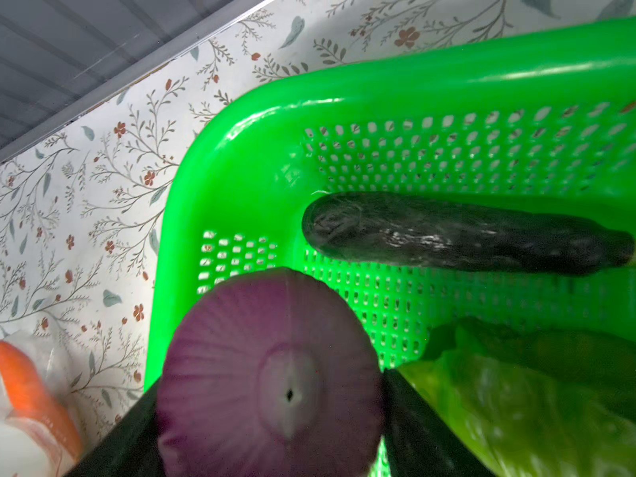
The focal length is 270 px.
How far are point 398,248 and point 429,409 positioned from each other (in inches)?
3.60

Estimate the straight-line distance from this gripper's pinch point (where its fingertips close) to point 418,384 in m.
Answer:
0.066

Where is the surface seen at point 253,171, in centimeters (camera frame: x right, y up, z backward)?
(-3.6, 3.4, -14.2)

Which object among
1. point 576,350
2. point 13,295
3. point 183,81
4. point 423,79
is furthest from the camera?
point 13,295

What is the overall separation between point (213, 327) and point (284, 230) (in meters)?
0.125

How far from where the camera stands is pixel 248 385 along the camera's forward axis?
0.070m

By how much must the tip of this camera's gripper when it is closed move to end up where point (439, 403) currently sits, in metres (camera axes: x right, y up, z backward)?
(0.062, -0.014, -0.023)

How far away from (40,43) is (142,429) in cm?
40.3

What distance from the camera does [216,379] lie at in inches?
2.75

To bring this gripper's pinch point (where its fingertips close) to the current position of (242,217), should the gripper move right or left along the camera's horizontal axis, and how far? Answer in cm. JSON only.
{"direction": "left", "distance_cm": 3.3}

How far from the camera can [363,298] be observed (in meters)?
0.194

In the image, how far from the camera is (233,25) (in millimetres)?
238

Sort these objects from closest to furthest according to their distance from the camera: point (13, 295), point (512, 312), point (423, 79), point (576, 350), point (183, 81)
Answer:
1. point (423, 79)
2. point (576, 350)
3. point (512, 312)
4. point (183, 81)
5. point (13, 295)

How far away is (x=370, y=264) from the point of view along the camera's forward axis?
194 mm

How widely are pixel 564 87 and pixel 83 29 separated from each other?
1.294 feet

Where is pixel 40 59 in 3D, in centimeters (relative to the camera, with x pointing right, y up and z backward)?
(-31.9, 19.4, -26.3)

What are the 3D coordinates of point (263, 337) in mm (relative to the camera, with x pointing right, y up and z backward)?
(-16, -26, -75)

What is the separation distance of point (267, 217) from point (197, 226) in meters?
0.051

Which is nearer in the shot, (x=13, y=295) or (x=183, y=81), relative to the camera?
(x=183, y=81)

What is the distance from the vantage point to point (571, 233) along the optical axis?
142 millimetres

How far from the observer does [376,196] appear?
160 mm

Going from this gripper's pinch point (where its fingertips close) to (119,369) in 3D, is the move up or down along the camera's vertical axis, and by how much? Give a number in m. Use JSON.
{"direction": "down", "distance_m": 0.083}

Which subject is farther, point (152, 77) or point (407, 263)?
point (152, 77)

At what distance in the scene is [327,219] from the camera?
16.0 centimetres

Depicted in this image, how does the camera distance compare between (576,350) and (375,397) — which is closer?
(375,397)

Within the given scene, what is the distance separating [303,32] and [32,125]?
17.58 inches

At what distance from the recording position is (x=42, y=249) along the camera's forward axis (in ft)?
1.013
